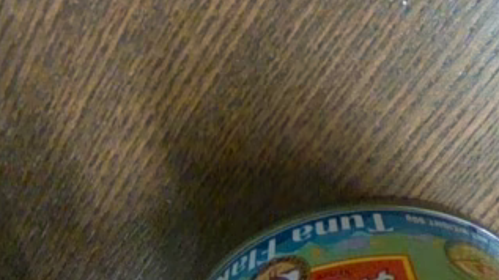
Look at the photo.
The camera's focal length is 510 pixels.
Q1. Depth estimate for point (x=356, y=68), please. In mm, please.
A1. 79

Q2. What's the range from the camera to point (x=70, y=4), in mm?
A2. 79

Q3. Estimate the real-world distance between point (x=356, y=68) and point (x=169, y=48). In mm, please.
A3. 29

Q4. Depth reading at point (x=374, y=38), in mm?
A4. 77

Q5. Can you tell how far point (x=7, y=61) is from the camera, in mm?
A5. 84

